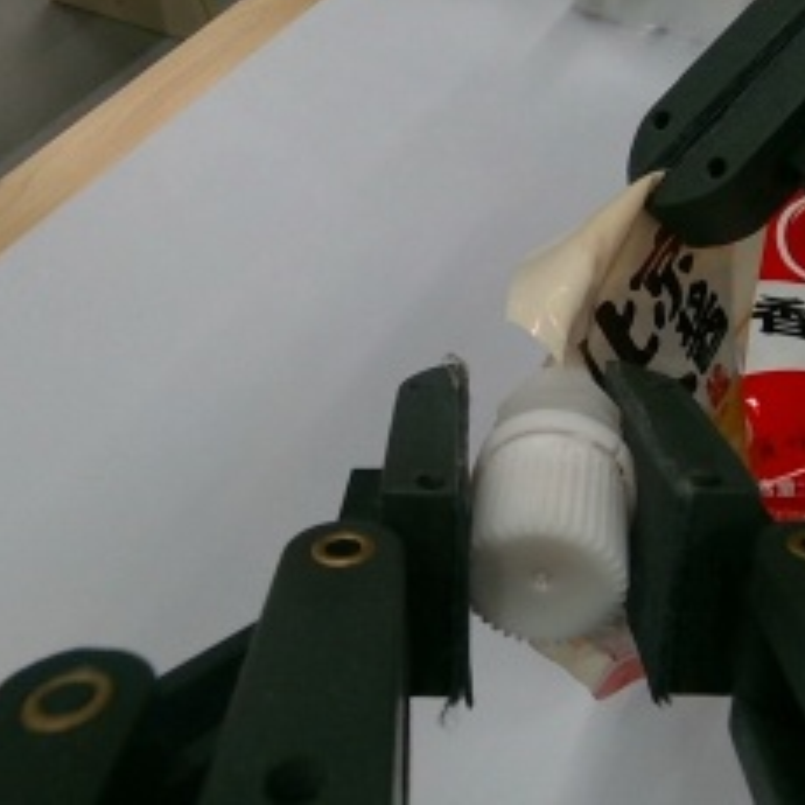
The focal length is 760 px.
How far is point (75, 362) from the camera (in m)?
0.335
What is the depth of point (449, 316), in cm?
32.4
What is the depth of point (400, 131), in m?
0.402
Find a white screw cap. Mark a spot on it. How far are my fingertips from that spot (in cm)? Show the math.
Where the fingertips would meet: pixel (520, 435), depth ≈ 11.4 cm
White screw cap: pixel (554, 484), depth ≈ 8.6 cm
Forward = object depth − fingertip depth = 8.6 − 11.4 = -2.8 cm
Right of the fingertips ≈ 0.2 cm
Down from the fingertips ≈ 0.4 cm
Total distance = √(forward² + right² + down²) = √((-2.8)² + 0.2² + 0.4²) = 2.8 cm
